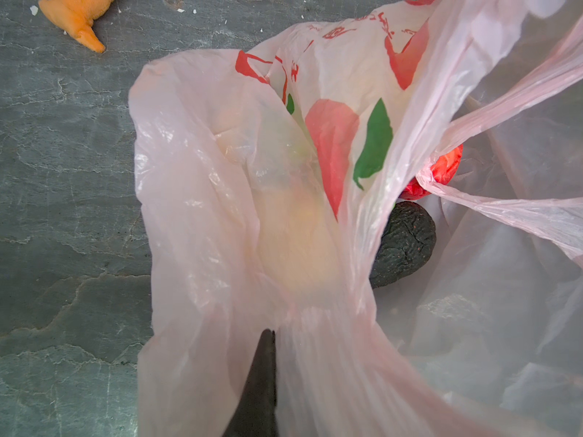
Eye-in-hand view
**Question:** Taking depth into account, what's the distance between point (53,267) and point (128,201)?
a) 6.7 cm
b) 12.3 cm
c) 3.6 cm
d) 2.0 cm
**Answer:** a

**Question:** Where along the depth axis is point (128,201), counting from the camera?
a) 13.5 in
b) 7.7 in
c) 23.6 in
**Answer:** b

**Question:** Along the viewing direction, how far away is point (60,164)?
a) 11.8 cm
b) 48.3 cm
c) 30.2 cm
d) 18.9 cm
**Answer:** d

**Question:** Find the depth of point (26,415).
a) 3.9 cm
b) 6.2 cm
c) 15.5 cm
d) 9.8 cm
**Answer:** c

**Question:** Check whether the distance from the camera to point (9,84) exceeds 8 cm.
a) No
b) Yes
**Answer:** b

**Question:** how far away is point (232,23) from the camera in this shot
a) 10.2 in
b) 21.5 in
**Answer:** a

